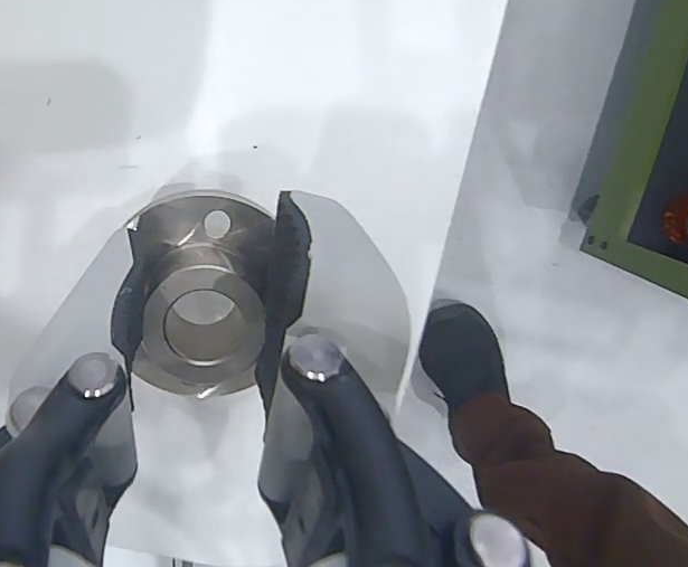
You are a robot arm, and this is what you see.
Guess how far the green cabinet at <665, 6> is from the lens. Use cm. roughly 65.6 centimetres
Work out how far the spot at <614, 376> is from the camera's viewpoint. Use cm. roughly 92.2 centimetres
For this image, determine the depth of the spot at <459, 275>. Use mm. roughly 834 millimetres
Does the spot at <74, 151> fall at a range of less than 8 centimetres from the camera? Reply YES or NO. NO
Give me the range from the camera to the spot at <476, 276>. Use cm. roughly 83.8 centimetres
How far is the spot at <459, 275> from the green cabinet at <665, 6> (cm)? roughly 40.4 centimetres
